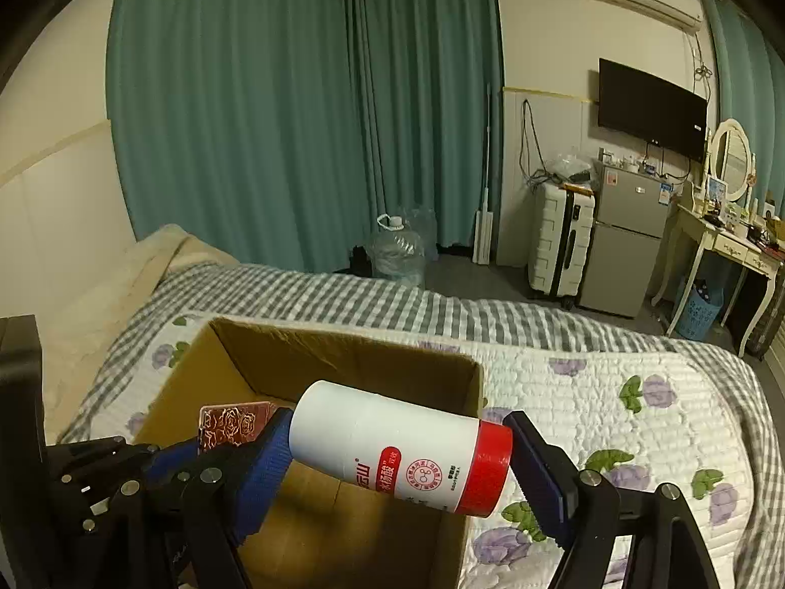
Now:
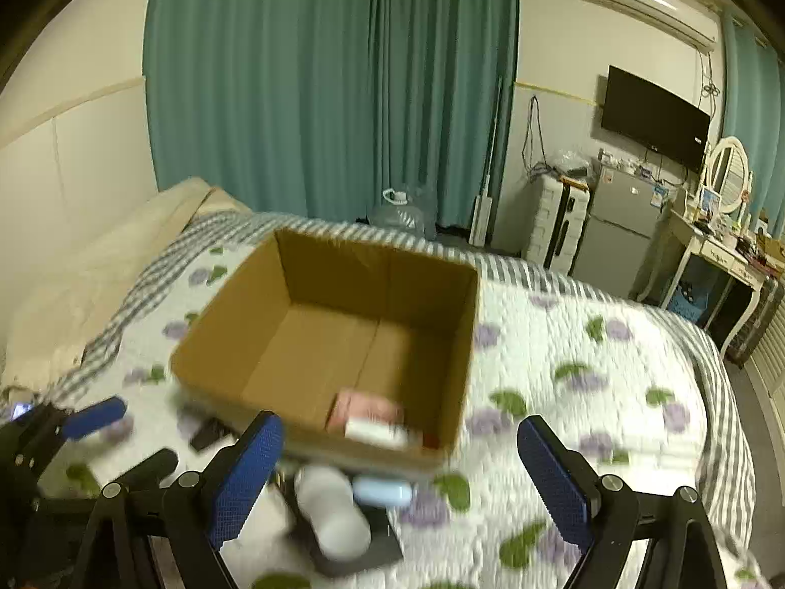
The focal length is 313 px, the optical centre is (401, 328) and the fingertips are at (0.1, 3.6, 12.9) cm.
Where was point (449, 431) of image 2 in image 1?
out of view
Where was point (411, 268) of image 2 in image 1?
[387, 360]
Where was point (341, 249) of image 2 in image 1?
[290, 342]
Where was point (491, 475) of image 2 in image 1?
out of view
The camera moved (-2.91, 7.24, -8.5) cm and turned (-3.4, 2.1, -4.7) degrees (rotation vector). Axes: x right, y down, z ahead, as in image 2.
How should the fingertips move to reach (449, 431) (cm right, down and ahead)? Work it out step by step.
Same point in image 1: out of view, so can't triangulate
Estimated depth: about 21.4 cm
Right of the camera: about 3.5 cm
Down from the camera: about 7.4 cm
From the fingertips = (right, down, depth) - fingertips = (3.5, 7.4, 21.4) - (0.1, 3.6, 12.9) = (3.4, 3.8, 8.5) cm
Would the fingertips close on that exact spot? no
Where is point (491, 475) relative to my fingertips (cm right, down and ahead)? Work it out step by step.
Same point in image 1: out of view, so can't triangulate
Estimated depth: about 23.5 cm
Right of the camera: about 7.6 cm
Down from the camera: about 12.3 cm
From the fingertips = (right, down, depth) - fingertips = (7.6, 12.3, 23.5) - (0.1, 3.6, 12.9) = (7.5, 8.7, 10.6) cm
Would the fingertips close on that exact spot? no
